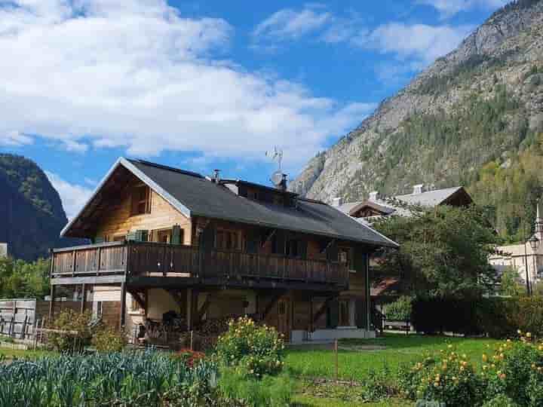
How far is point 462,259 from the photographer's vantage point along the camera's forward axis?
120ft

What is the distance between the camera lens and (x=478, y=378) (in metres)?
10.3

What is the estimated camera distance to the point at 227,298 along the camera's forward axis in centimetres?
2708

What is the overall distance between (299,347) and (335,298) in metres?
7.19

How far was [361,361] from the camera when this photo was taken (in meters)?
19.5

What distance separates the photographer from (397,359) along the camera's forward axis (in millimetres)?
20562

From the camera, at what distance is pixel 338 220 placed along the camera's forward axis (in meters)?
35.3

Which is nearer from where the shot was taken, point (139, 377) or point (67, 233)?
point (139, 377)

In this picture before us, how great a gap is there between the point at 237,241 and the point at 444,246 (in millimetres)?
15072

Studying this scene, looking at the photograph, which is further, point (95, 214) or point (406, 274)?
point (406, 274)

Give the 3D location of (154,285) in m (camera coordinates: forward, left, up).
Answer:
(21.81, 4.26, -2.97)

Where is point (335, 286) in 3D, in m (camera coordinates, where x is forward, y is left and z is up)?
(29.19, -3.09, -4.05)

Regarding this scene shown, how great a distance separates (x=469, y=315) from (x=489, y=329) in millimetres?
1443

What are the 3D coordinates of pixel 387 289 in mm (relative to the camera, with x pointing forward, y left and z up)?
(38188, -7354, -5438)

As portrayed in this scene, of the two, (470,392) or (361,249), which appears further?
(361,249)

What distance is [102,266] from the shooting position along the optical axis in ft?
72.4

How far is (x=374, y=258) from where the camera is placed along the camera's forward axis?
3816 cm

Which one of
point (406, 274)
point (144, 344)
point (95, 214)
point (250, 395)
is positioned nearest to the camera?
point (250, 395)

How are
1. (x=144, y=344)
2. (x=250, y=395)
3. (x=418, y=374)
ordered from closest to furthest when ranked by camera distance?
(x=250, y=395) → (x=418, y=374) → (x=144, y=344)

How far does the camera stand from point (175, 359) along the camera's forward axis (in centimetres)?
1184

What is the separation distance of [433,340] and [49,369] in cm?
2599

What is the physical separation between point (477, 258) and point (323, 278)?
13331 millimetres

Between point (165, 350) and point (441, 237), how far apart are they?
826 inches
